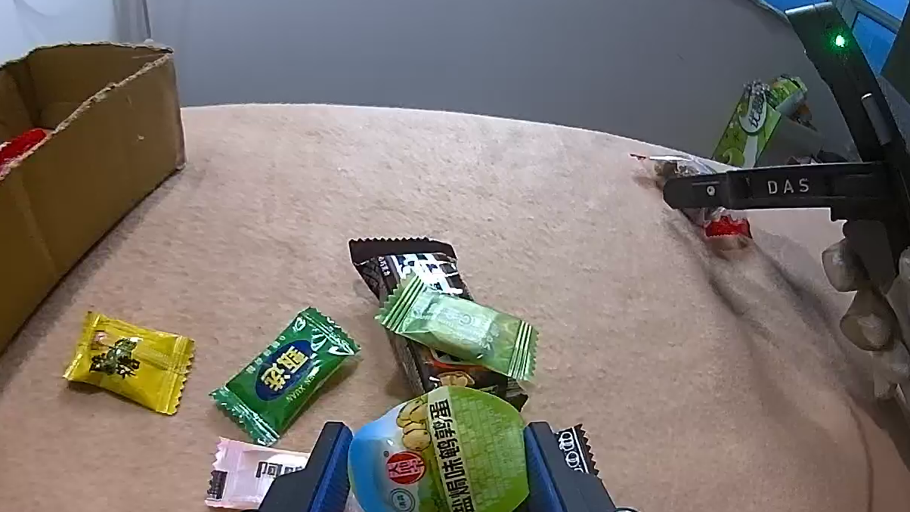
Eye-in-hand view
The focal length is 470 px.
Operator: Which way should the pink wrapper slide to reach the nearer side edge of the photo, right or left?
A: right
B: left
Robot: B
Operator: Would a leftward swipe starting at the yellow candy at (128, 361), as seen by the camera, head toward the round cup?
A: yes
B: no
Robot: B
Operator: Suppose someone at the camera is told the pale green packet at (458, 333) is rightward of the pink wrapper. Were they told the truth?
A: yes
B: no
Robot: A
Operator: Reading the image from its right edge, does the dark green candy at (284, 376) come later than the round cup?
A: yes
B: no
Robot: A
Operator: If the photo were rotated 180 degrees, would the yellow candy at (128, 361) be to the left or right of the dark green candy at (284, 376)?
A: left
B: right
Robot: B
Operator: If someone said the brown bar is farther from the camera than the round cup, would they be wrong or right?
A: wrong
B: right
Robot: B
